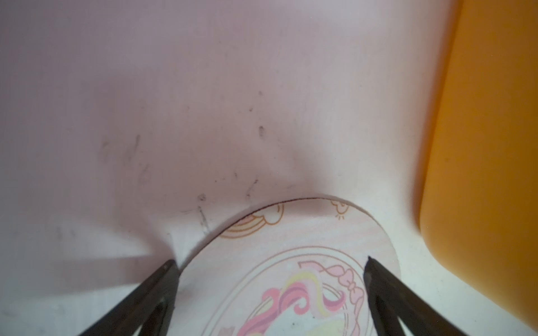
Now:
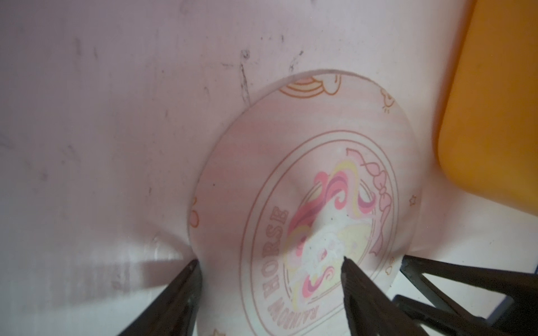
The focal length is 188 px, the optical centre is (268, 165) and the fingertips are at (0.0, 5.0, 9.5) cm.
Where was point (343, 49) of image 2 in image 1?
[299, 166]
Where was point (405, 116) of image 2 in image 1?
[365, 213]
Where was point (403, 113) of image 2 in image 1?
[363, 211]
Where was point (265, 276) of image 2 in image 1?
out of view
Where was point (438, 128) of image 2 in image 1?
[419, 202]
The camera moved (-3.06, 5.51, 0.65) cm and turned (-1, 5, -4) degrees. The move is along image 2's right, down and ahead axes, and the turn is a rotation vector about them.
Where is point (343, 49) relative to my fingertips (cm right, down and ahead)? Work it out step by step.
In image 1: (299, 166)
Lens distortion: small
With the camera's turn undone = (299, 166) rotated by (1, -5, 4) degrees = (282, 164)
Parallax in y = 164 - 49 = 115 px
Pixels from centre = 164 - 165 = -1 px
Depth = (focal length · move down - pixels from centre · move ahead) / parallax = (188 · 5.51 - (-1) · 0.65) / 115 = (1035.88 - (-0.65)) / 115 = 1036.53 / 115 = 9.0 cm
Right of the camera ≈ 3.6 cm
Down from the camera ≈ -5.2 cm
Offset = (right, down, depth) - fingertips = (3.6, -5.2, 9.0) - (0.0, 5.0, 9.5) = (3.6, -10.2, -0.5) cm
Between the fingers? no
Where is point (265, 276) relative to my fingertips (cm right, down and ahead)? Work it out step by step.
In image 1: out of view, so can't triangulate
Estimated depth ≈ 10.7 cm
Right of the camera ≈ -0.2 cm
Down from the camera ≈ 5.9 cm
Offset = (right, down, depth) - fingertips = (-0.2, 5.9, 10.7) - (0.0, 5.0, 9.5) = (-0.2, 0.9, 1.2) cm
Between the fingers? maybe
